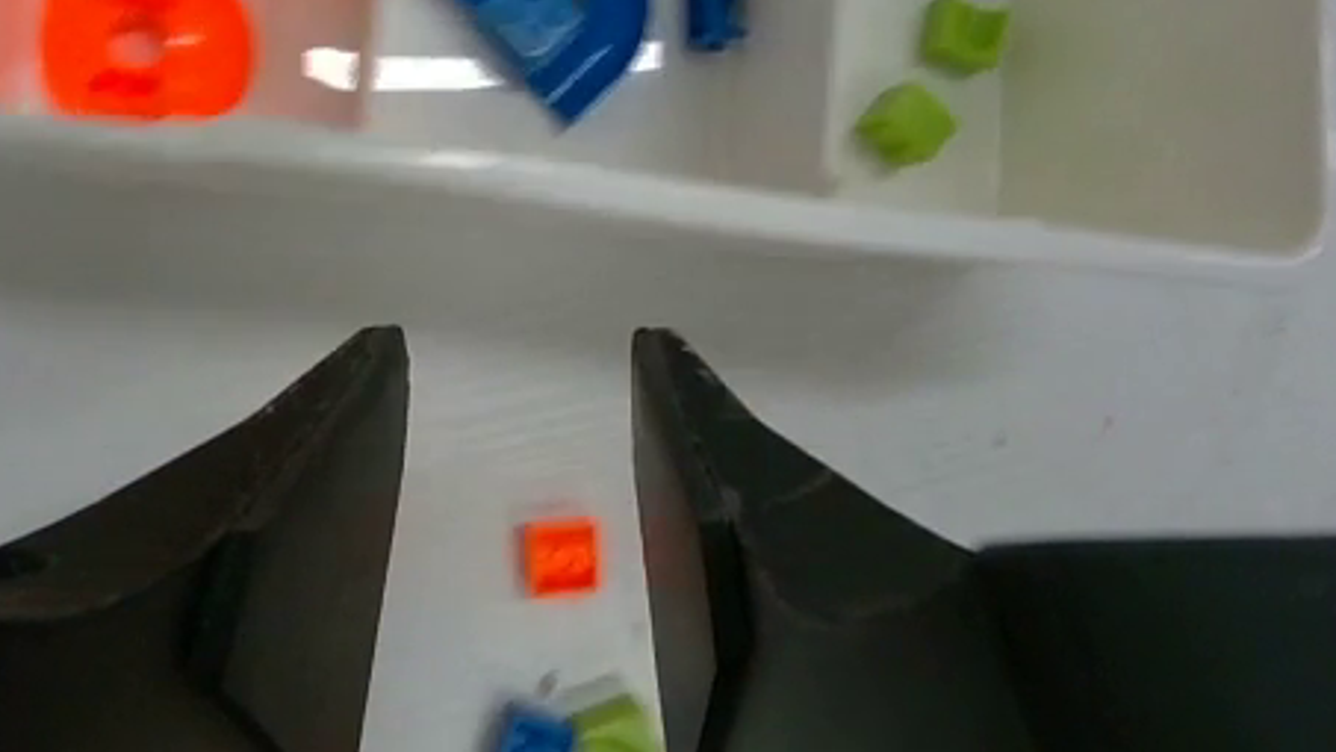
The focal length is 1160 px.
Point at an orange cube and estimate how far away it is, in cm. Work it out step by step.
Location: (555, 547)
Endpoints: (523, 558), (597, 558)
Size in pixels = 597 - 523 = 74 px
True size ≈ 1.7 cm
Depth = focal length × true size / size in pixels = 1160 × 1.7 / 74 = 26.6 cm
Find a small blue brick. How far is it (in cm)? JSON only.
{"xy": [535, 741], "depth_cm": 25.5}
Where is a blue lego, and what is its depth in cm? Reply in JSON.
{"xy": [567, 45], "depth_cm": 26.4}
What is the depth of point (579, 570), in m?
0.262
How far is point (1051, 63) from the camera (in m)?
0.284
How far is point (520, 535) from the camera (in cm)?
26.6
